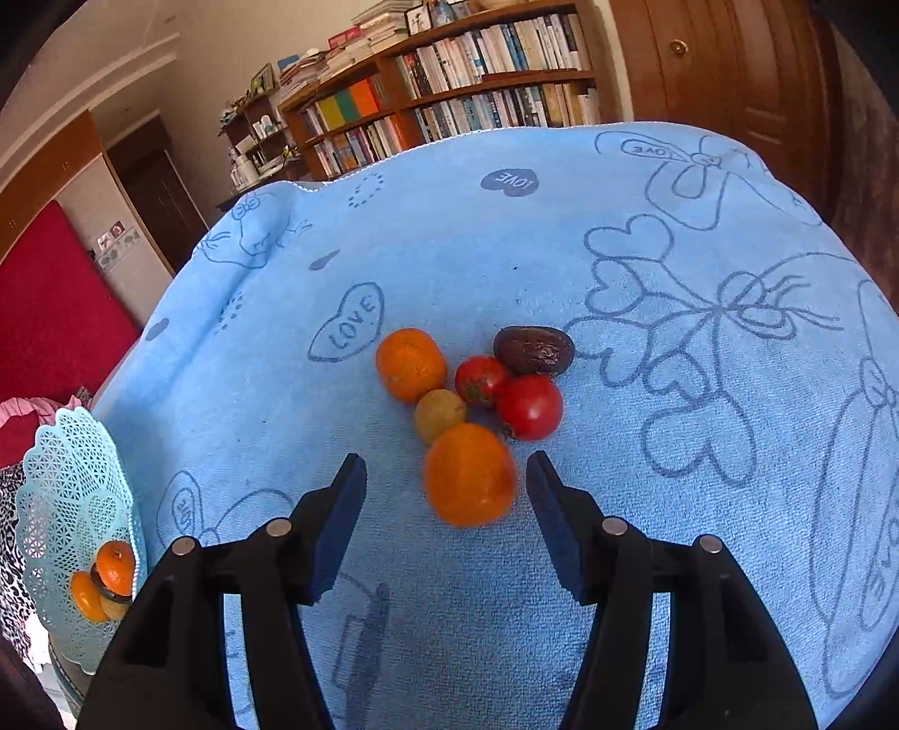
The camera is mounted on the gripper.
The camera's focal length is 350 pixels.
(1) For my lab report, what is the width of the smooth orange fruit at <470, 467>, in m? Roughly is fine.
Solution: ~0.04 meters.
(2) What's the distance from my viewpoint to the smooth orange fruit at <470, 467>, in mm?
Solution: ~121 millimeters.
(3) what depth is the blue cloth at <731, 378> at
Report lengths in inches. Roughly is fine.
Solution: ~5 inches.
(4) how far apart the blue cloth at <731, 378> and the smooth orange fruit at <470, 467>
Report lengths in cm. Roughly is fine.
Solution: ~14 centimeters.
